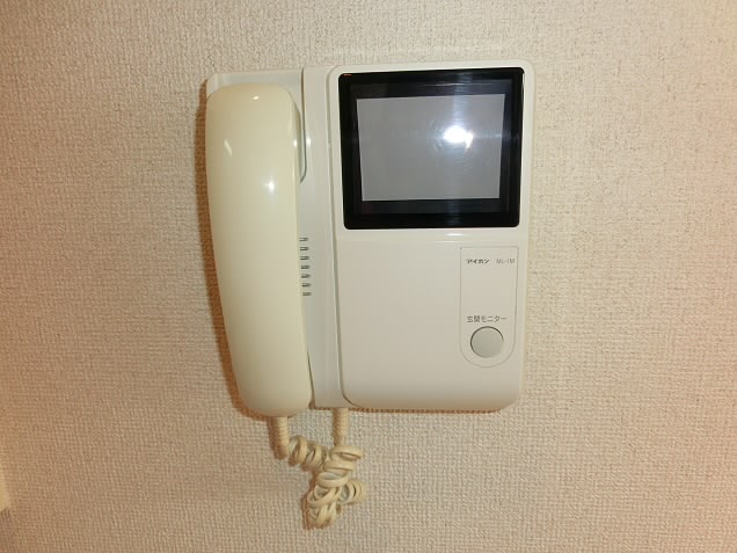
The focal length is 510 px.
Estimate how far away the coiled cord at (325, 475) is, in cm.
37.1
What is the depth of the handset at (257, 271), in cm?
31.8
